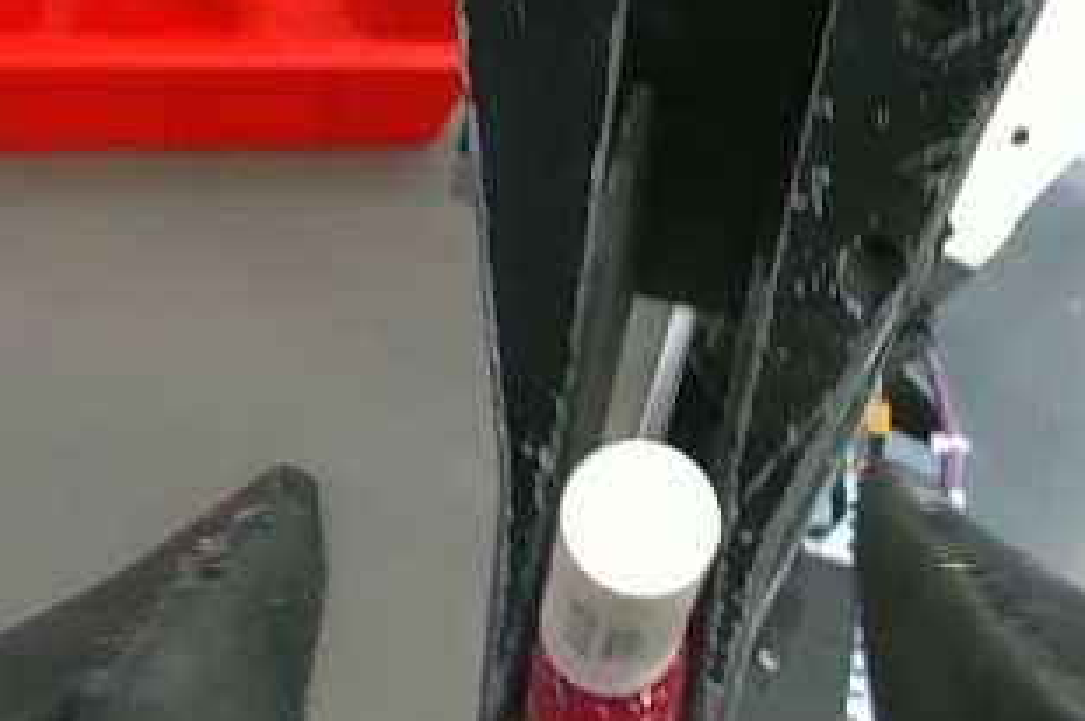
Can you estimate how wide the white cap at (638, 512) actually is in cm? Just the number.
1.4
